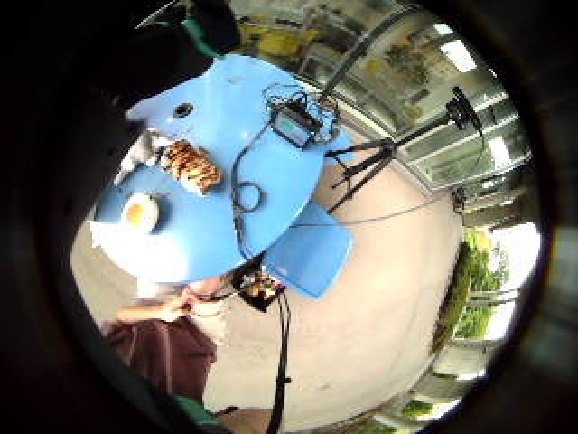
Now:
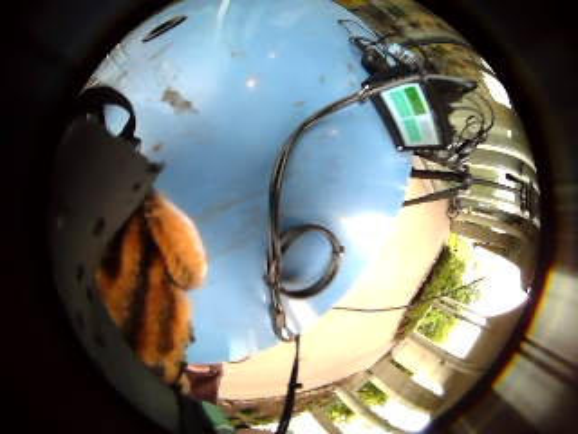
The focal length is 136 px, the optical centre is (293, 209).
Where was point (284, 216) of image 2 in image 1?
[237, 180]
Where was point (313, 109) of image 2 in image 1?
[245, 147]
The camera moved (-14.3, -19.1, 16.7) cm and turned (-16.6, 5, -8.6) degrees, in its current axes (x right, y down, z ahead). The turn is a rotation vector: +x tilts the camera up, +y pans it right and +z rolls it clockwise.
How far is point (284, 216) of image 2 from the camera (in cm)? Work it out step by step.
In image 1: (237, 180)
Lens distortion: small
Corrected for the turn = (237, 180) rotated by (16.6, -5, 8.6) degrees = (223, 121)
Parallax in y = 121 − 216 = -95 px
Pixels from centre = 121 − 209 = -88 px
Depth = (focal length × move down − pixels from centre × move ahead) / parallax = (136 × (-19.1) − (-88) × 16.7) / (-95) = (-2597.6 − (-1469.6)) / (-95) = -1128 / (-95) = 11.9 cm
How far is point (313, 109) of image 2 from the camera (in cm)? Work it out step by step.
In image 1: (245, 147)
Lens distortion: too large to triangulate
Depth by eye ≈ 10.3 cm
